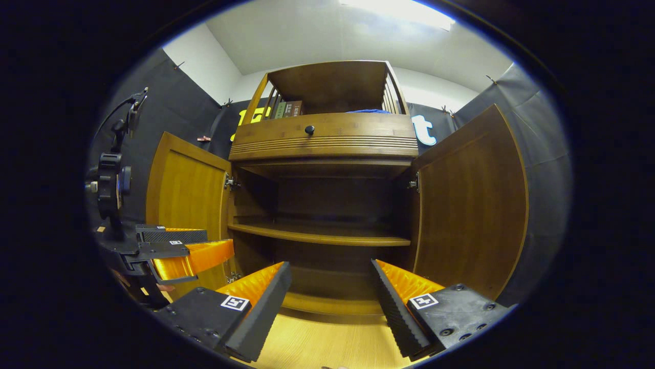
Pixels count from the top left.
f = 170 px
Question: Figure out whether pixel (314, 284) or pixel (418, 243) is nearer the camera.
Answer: pixel (418, 243)

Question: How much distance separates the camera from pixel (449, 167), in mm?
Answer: 224 mm

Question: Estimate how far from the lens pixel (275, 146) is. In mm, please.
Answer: 438 mm

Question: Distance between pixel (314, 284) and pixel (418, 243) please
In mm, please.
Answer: 501 mm

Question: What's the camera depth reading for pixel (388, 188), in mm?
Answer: 764 mm

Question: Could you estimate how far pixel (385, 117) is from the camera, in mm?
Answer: 409 mm

